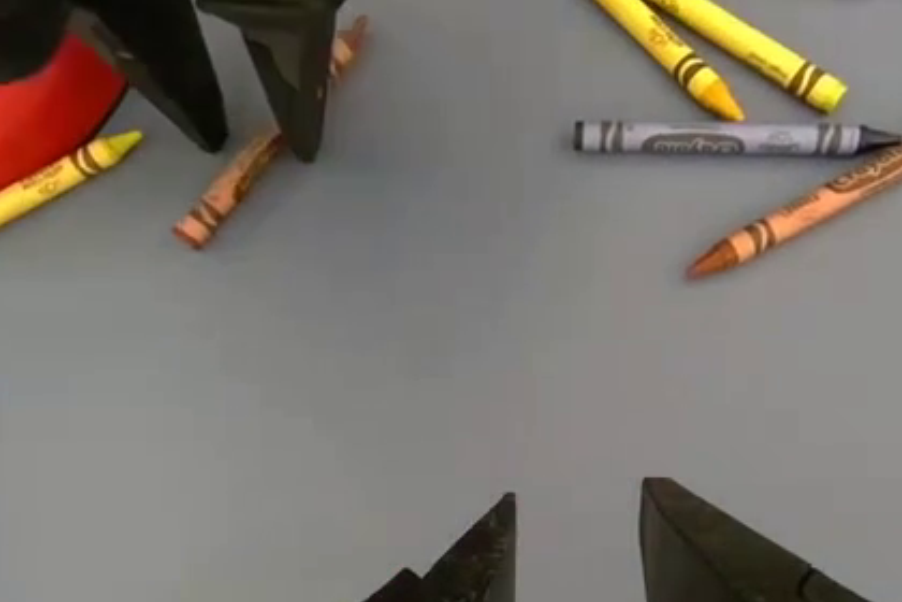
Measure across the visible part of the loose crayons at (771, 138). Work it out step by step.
Real size ~ 9.1 cm
Opposite edges: (574, 135), (900, 141)
Size in pixels = sqrt((900 - 574)**2 + (141 - 135)**2) = 326 px
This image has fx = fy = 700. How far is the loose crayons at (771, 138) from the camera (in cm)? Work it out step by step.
Depth = focal length * real size / size in pixels = 700 * 9.1 / 326 = 19.5 cm
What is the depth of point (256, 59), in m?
0.174
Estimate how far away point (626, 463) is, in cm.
18.5
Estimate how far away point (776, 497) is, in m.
0.180
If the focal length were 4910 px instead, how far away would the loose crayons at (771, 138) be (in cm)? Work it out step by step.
Depth = focal length * real size / size in pixels = 4910 * 9.1 / 326 = 137.1 cm
